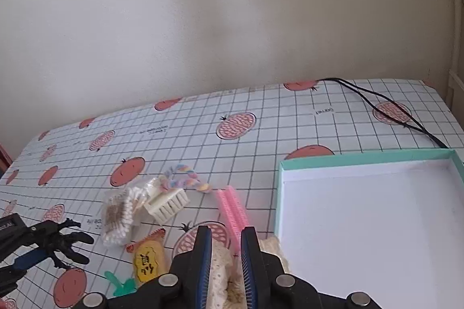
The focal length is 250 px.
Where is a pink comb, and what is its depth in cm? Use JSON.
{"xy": [231, 211], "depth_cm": 26.1}
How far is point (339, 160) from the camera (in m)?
0.258
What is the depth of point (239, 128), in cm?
39.3
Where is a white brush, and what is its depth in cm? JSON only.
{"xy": [167, 202], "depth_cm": 28.9}
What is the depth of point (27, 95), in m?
0.745
